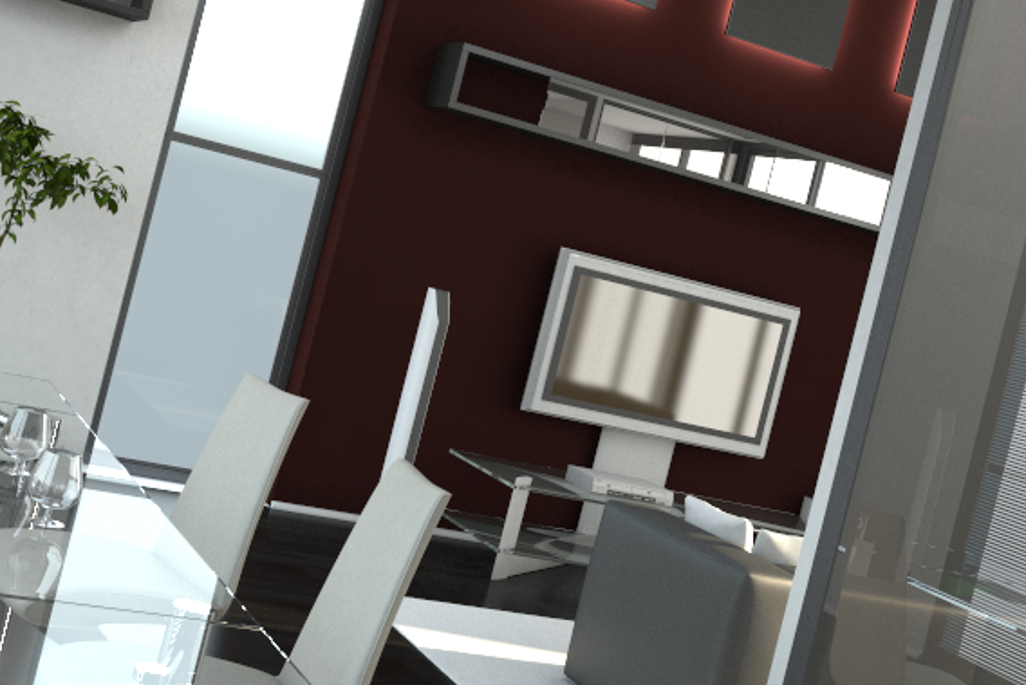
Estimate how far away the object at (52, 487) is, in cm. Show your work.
Edges: (65, 449), (42, 526)
True size ≈ 14.5 cm
Apparent size = √((65 - 42)² + (526 - 449)²) = 80 px
Focal length ≈ 1600 px
Distance from the camera = focal length × true size / apparent size = 1600 × 14.5 / 80 = 290.0 cm
